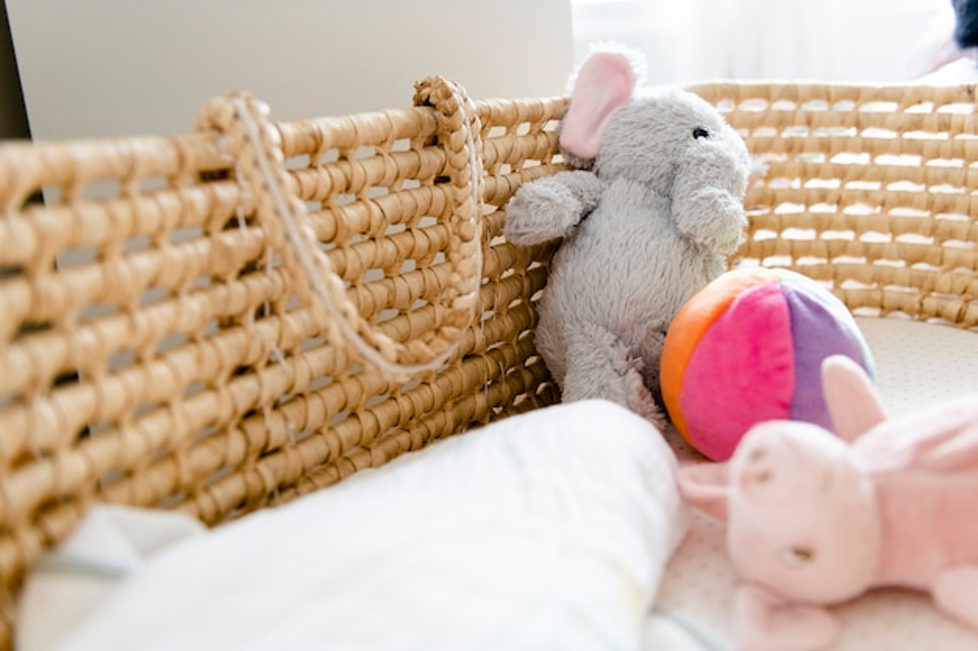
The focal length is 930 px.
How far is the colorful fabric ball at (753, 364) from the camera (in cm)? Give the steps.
Edge pixels: (660, 364), (874, 364)
Real size ~ 15.5 cm
Size in the image = 874 - 660 = 214 px
Distance from the camera = focal length * real size / size in the image = 930 * 15.5 / 214 = 67.4 cm
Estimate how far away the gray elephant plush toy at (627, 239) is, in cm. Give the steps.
Edge pixels: (693, 93), (563, 402)
Real size ~ 28.9 cm
Size in the image = sqrt((693 - 563)**2 + (402 - 93)**2) = 335 px
Distance from the camera = focal length * real size / size in the image = 930 * 28.9 / 335 = 80.2 cm
